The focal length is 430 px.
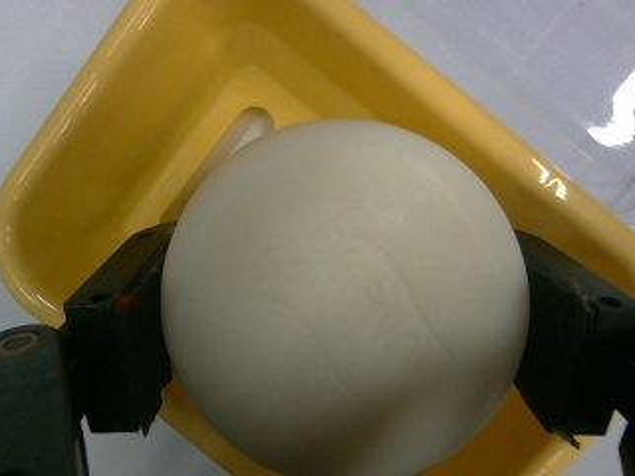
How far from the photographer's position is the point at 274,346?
66 millimetres

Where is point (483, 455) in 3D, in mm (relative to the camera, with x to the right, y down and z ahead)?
(39, 51, 103)

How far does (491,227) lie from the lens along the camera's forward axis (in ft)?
0.24

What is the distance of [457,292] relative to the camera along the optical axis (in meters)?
0.07

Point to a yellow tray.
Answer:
(80, 149)

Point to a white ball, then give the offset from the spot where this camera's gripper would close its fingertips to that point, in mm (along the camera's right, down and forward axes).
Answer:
[346,292], offset (2, 1, -48)

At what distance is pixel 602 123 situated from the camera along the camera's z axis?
12.0 cm

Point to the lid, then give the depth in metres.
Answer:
[626,90], 0.119 metres

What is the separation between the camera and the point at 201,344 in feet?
0.23

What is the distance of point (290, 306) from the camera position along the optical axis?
0.216 feet

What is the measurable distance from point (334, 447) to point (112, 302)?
0.04 m

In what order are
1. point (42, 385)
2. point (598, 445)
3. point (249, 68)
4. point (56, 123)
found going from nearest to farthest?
point (42, 385) → point (56, 123) → point (249, 68) → point (598, 445)

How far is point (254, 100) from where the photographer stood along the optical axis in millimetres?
109

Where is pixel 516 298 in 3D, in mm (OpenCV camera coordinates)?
(34, 10, 75)

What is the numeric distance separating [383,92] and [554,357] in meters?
0.06

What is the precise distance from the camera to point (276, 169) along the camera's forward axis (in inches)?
2.76

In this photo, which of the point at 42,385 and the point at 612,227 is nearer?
the point at 42,385

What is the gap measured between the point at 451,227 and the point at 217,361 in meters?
0.04

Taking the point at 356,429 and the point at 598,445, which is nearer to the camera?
the point at 356,429

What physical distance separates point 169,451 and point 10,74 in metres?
0.12
